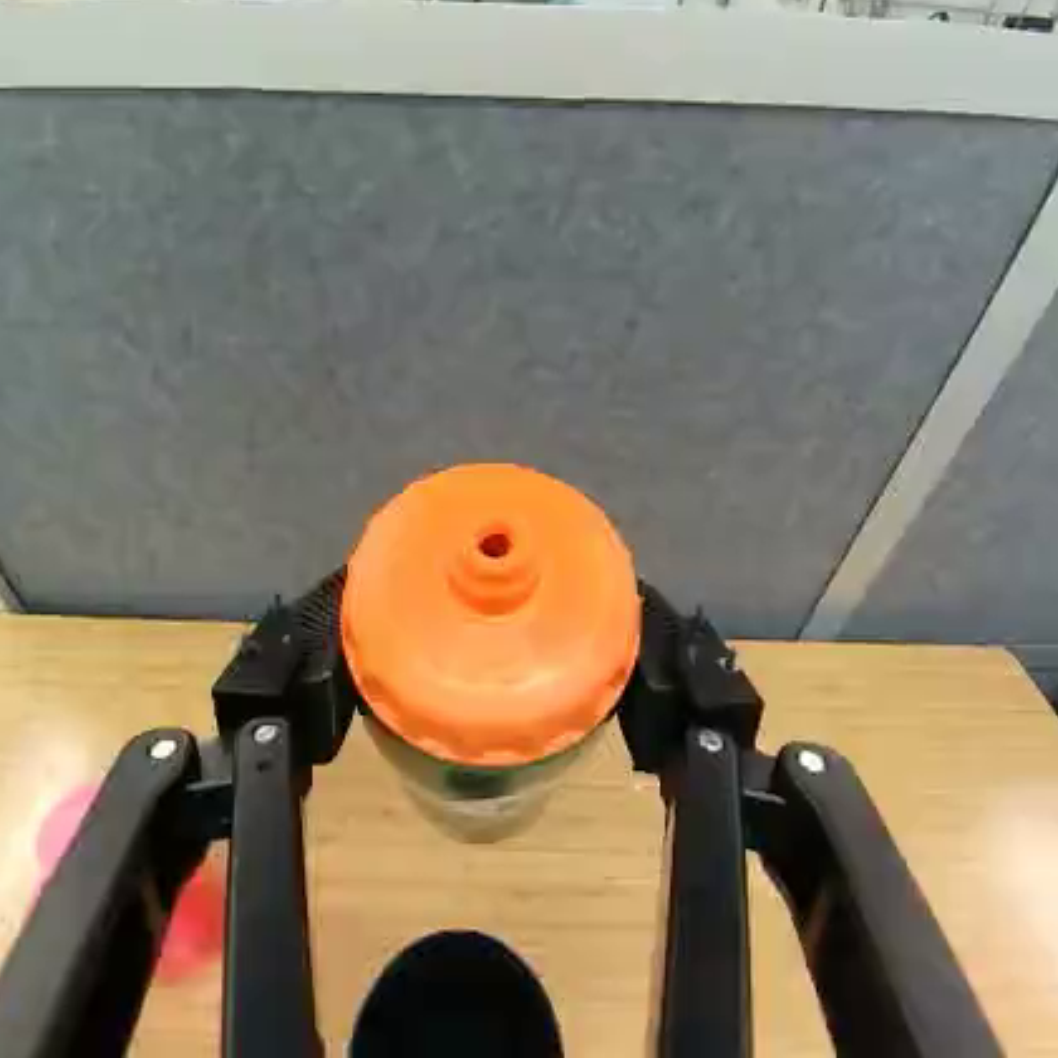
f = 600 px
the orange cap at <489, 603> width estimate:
66mm
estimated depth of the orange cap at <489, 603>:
121mm
